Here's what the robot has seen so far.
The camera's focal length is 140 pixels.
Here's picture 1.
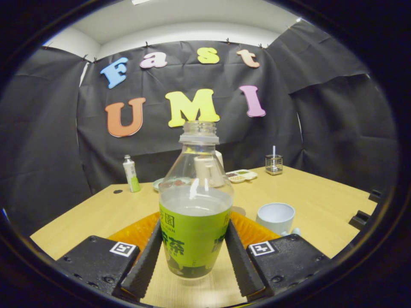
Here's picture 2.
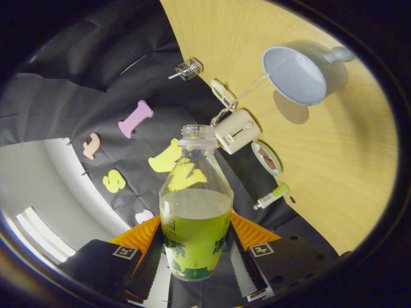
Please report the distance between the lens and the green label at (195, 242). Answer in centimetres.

8.4 cm

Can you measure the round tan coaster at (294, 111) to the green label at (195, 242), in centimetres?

35.0 cm

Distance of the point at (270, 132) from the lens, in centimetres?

47.4 cm

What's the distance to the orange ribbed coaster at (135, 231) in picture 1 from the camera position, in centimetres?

8.6 cm

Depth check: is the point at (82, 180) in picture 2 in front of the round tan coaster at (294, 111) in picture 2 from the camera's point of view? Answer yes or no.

no

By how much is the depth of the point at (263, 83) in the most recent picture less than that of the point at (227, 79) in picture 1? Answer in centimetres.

63.0 cm

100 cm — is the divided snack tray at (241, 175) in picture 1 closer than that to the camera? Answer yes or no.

yes

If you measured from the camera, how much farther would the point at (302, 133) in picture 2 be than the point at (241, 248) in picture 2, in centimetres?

22.6 cm

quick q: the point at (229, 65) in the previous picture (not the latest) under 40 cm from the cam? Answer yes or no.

no

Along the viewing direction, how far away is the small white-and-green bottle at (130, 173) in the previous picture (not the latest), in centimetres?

60.2 cm

